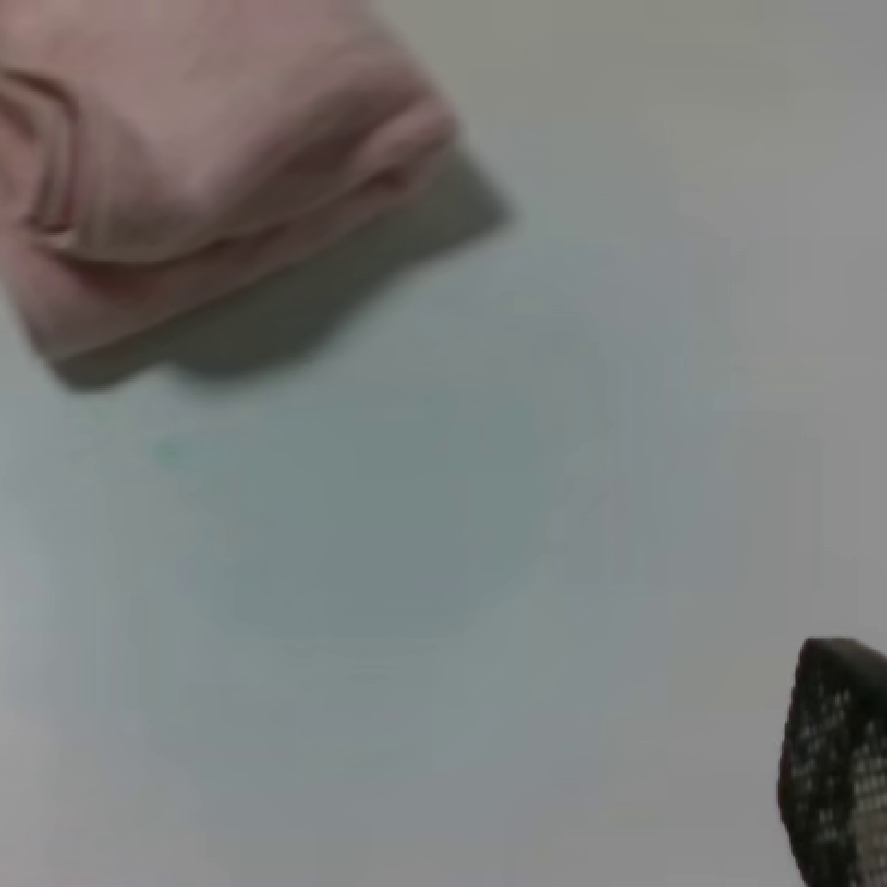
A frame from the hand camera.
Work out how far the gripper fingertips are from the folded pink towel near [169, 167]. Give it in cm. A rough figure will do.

31

